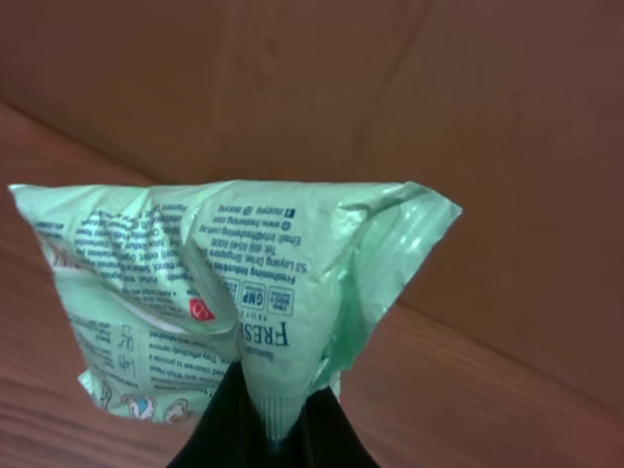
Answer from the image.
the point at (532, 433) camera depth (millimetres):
462
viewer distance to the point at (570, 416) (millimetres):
485
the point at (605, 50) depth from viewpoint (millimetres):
265
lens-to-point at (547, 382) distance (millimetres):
503
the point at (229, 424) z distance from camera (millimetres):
65
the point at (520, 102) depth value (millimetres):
305
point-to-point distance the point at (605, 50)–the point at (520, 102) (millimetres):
54
